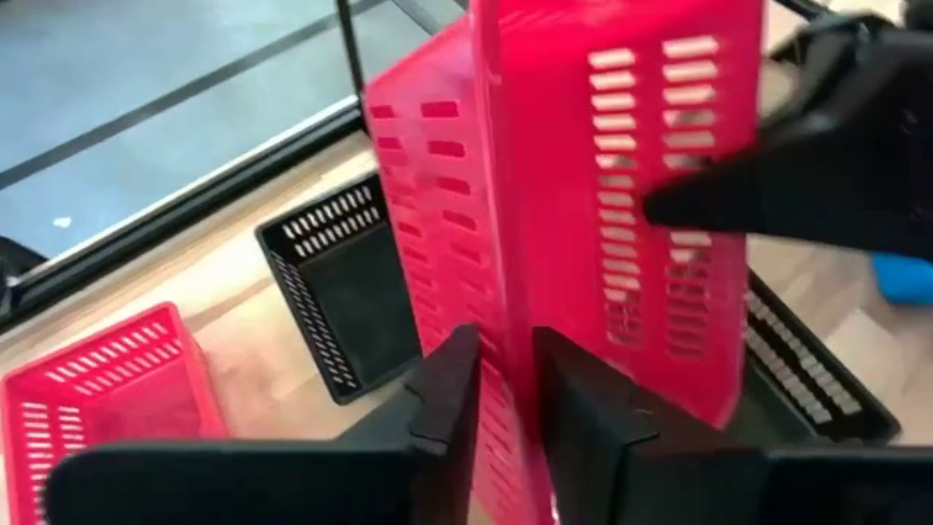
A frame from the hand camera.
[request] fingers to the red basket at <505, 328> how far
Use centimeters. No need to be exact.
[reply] 2 cm
